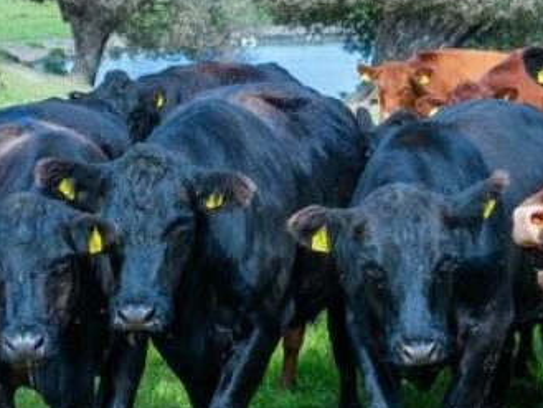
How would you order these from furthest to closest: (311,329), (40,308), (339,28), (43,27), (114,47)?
(43,27) → (114,47) → (339,28) → (311,329) → (40,308)

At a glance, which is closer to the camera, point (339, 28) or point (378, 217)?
point (378, 217)

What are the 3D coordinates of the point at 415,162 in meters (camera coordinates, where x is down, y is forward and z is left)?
(-0.20, 9.56, -0.70)

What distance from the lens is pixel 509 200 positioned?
969 centimetres

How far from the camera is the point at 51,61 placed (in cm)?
4720

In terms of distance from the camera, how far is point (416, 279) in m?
8.53

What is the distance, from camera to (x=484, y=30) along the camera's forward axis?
35316 mm

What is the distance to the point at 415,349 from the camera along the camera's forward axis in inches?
328

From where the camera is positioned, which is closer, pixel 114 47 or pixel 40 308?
pixel 40 308

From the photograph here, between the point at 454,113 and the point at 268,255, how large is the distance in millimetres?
2000

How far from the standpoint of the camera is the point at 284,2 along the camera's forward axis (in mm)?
33894

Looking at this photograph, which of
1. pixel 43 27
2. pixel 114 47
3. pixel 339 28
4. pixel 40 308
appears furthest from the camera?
pixel 43 27

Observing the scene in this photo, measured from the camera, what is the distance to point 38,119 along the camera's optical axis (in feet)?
38.2

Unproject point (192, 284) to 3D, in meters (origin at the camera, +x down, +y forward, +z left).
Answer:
(0.39, 9.33, 0.38)

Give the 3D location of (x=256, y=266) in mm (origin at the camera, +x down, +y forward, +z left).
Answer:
(304, 9467, 72)

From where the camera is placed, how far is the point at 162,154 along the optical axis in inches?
360

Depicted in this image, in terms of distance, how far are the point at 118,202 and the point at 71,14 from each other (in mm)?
32463

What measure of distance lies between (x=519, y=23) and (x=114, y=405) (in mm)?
26889

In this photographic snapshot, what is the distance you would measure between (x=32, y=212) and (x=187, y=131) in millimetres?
1384

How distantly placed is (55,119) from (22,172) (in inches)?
81.6

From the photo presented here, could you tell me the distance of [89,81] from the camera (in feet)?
129

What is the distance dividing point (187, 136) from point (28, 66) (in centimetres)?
3571
